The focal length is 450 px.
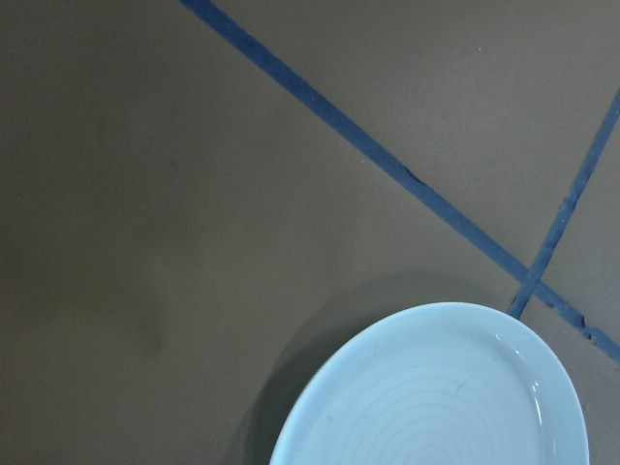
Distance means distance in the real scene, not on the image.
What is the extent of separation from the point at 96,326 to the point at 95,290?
0.61 inches

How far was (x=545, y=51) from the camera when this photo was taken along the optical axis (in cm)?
27.1

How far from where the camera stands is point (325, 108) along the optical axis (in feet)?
0.739

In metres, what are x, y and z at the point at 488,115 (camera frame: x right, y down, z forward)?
(0.102, -0.068, 0.258)

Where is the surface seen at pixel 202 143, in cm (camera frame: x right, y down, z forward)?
(-4.9, -4.2, 20.5)

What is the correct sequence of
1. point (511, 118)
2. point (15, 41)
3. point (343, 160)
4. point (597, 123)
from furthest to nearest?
point (597, 123)
point (511, 118)
point (343, 160)
point (15, 41)

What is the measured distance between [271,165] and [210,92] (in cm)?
4.3

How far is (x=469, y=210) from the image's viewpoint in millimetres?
252

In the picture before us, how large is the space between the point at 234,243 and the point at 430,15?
16.4 centimetres

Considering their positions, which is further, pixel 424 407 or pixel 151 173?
pixel 424 407

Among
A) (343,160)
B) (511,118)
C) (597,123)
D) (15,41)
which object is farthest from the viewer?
(597,123)

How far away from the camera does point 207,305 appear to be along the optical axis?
205 mm

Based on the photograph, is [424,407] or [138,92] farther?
[424,407]

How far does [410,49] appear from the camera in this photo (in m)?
0.241

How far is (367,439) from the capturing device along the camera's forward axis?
0.749 feet

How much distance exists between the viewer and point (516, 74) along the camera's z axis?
0.867 feet

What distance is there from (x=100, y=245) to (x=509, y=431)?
238 millimetres

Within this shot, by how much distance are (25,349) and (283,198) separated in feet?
0.413

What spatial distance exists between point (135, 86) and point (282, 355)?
0.139 meters

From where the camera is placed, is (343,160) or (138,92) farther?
(343,160)

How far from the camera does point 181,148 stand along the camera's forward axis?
0.202 meters

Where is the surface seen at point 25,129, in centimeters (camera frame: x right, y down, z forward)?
(-11.6, -4.3, 18.2)

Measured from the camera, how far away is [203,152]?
20.6cm
